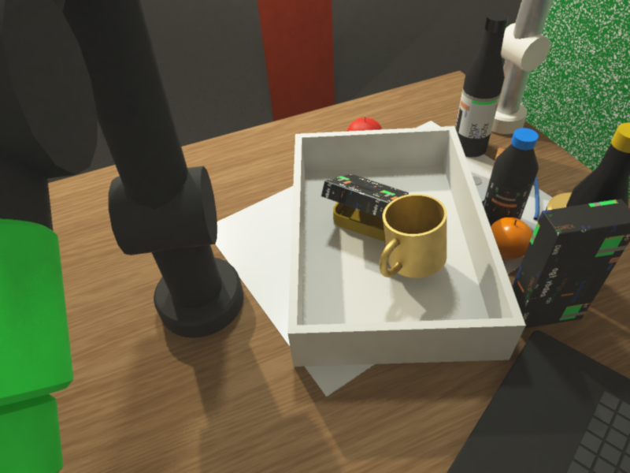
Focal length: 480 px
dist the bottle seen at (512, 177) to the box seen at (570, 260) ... 16.3 cm
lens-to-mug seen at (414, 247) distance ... 59.2 cm
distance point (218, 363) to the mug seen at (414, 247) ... 28.2 cm
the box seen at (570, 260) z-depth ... 51.3 cm
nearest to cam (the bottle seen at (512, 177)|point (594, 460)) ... point (594, 460)
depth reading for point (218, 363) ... 59.6 cm
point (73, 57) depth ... 25.1 cm
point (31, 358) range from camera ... 19.2 cm
